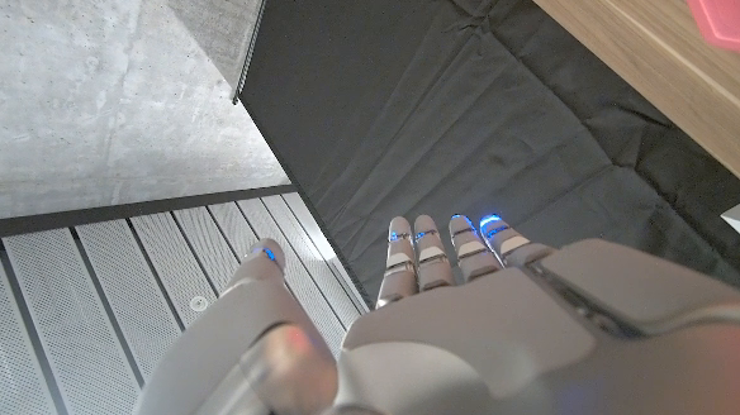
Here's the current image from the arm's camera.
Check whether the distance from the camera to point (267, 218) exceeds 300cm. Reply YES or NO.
NO
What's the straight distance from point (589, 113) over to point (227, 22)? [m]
roughly 1.209m
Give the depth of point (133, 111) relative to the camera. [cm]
The depth is 108.8cm.
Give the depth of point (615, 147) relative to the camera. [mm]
Roughly 576mm from the viewpoint.
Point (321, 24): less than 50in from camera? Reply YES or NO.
YES
